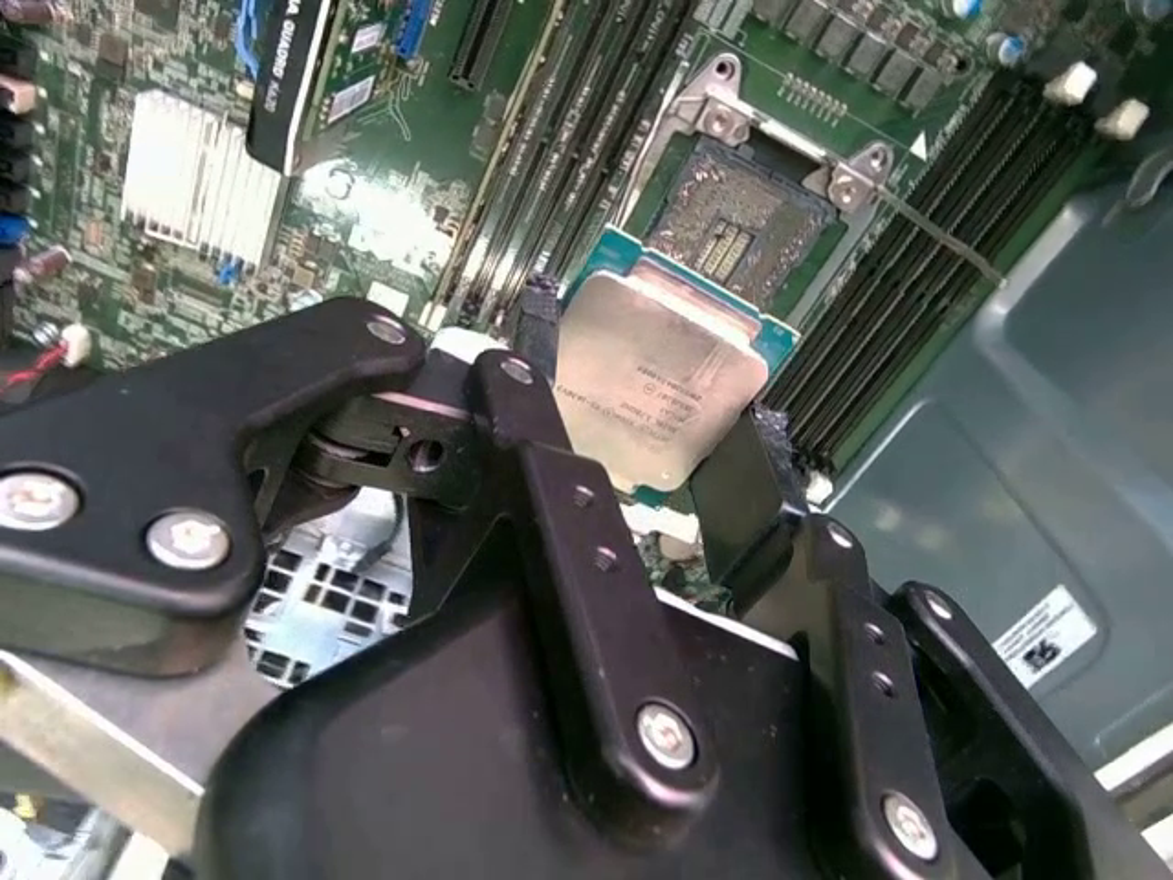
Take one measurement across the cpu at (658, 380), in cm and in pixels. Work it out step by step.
Real size ≈ 4.2 cm
Opposite edges: (559, 319), (732, 425)
Size in pixels = sqrt((732 - 559)^2 + (425 - 319)^2) = 203 px
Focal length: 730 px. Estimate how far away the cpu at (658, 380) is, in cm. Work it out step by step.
Distance from the camera = focal length * real size / size in pixels = 730 * 4.2 / 203 = 15.1 cm
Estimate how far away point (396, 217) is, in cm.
23.8
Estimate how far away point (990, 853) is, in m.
0.087
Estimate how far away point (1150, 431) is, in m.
0.180
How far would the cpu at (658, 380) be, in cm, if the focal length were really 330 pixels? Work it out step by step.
Distance from the camera = focal length * real size / size in pixels = 330 * 4.2 / 203 = 6.8 cm
